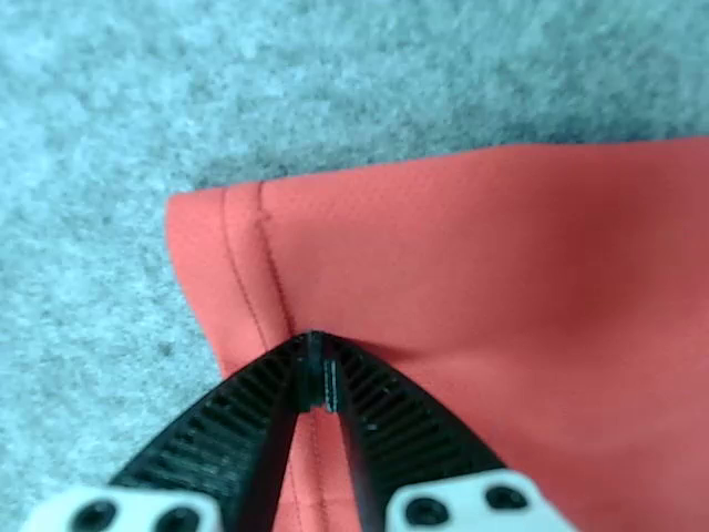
What's the depth to the spot at pixel 618,253? Roughly is fine. 11 cm
Quick one: depth of the spot at pixel 340,167? Roughly is fine. 10 cm
Is the red shirt seen at 499,277 more distant from the camera than 15 cm? no
How far does the spot at pixel 189,49 lie from the point of view of this shot? Roughly is fine. 9 cm
Estimate the distance between the camera and the spot at pixel 538,27. Roughly is fine. 9 cm
How far apart are the spot at pixel 189,49 and the red shirt seen at 499,277 in real space, point to point? Roughly is fine. 8 cm
